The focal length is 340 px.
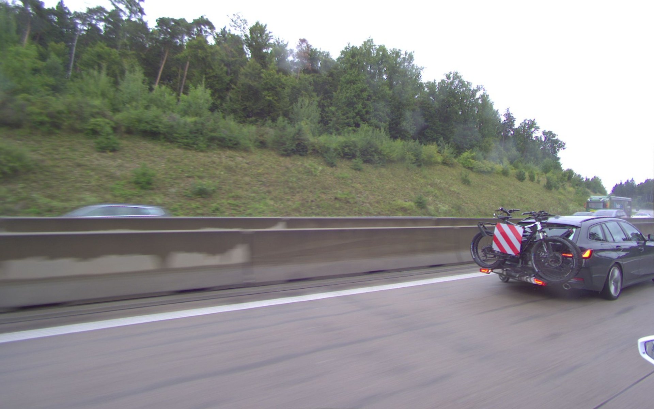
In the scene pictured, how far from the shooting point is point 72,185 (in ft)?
80.9

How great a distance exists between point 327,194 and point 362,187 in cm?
626

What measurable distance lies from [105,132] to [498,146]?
33.4 metres

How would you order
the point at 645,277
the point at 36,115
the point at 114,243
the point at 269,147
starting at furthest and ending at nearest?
the point at 269,147
the point at 36,115
the point at 645,277
the point at 114,243

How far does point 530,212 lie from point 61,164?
3182 cm

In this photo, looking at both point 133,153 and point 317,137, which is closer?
point 133,153

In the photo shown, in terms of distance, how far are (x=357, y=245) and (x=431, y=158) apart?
55306 mm

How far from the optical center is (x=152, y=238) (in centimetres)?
555

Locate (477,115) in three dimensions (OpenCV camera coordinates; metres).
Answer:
(2.10, -1.26, 4.76)

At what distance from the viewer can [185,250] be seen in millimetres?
5816

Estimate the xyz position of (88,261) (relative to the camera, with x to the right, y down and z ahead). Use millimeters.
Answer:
(-3706, 802, 5159)

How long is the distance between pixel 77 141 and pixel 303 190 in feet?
67.0

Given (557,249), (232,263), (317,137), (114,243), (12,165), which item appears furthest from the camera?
(317,137)

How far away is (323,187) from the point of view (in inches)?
1461

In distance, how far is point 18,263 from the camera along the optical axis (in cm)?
474

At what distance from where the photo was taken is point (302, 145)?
140 ft

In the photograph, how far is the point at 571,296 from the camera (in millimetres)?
5188

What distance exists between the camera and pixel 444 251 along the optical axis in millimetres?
4991

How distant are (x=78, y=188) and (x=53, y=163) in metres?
3.56

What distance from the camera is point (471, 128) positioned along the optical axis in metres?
4.87

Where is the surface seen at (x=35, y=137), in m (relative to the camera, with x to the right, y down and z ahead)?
(-24.26, -5.50, 27.68)

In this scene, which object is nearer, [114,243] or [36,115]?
[114,243]

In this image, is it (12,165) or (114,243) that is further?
(12,165)
